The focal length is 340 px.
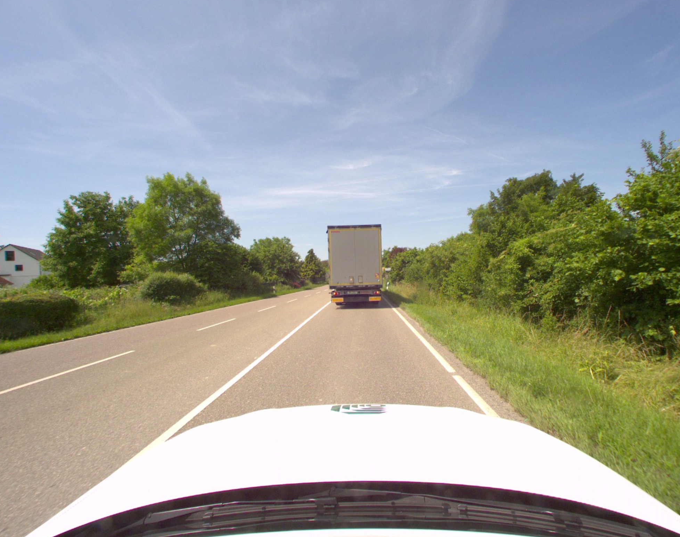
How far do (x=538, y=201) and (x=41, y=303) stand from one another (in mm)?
41183

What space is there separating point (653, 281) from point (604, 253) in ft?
3.03

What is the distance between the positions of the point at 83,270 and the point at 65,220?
8609 mm

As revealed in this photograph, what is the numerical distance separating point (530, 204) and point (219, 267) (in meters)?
32.9

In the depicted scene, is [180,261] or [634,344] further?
[180,261]

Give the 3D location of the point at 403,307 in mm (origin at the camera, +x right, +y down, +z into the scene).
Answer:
(2830, 1715, 14785)

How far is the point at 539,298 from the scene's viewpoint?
31.5 feet

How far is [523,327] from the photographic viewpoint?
349 inches

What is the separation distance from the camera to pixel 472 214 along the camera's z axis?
137ft

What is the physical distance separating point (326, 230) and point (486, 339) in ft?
32.8

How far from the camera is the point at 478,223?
36.6m

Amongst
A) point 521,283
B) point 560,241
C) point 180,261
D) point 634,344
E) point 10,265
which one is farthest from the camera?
point 10,265

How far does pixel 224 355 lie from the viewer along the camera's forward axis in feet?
22.6

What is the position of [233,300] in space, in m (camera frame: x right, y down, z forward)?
(-7.68, 2.34, 24.73)

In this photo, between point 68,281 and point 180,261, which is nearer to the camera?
point 180,261

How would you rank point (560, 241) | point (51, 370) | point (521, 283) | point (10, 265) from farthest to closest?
1. point (10, 265)
2. point (521, 283)
3. point (560, 241)
4. point (51, 370)

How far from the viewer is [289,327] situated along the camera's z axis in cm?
1068

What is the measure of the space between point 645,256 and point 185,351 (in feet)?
31.9

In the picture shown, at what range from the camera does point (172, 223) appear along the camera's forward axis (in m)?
28.0

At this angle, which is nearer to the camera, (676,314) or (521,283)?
(676,314)

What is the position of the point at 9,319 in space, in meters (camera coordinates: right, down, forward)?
(-11.52, 1.77, 12.21)

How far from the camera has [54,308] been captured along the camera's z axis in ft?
45.4

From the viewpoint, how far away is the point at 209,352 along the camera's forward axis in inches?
286
